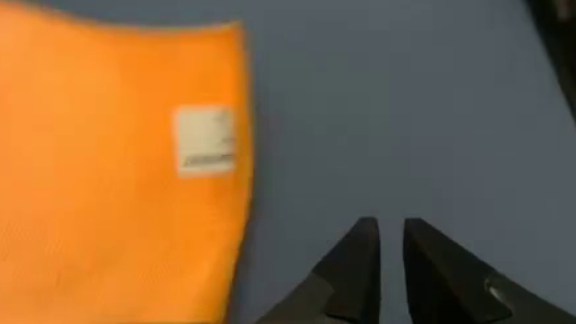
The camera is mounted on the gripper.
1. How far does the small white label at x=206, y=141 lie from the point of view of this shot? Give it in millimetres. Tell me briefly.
Along the camera's viewing axis, the small white label at x=206, y=141 is 169 mm out.
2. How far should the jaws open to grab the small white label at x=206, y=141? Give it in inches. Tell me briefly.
To grasp the small white label at x=206, y=141, the gripper must open about 1.0 in.
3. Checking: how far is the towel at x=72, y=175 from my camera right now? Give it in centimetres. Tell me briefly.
The towel at x=72, y=175 lies at roughly 15.5 cm from the camera.
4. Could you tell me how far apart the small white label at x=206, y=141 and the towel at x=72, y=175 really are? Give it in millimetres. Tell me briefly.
The small white label at x=206, y=141 and the towel at x=72, y=175 are 49 mm apart.
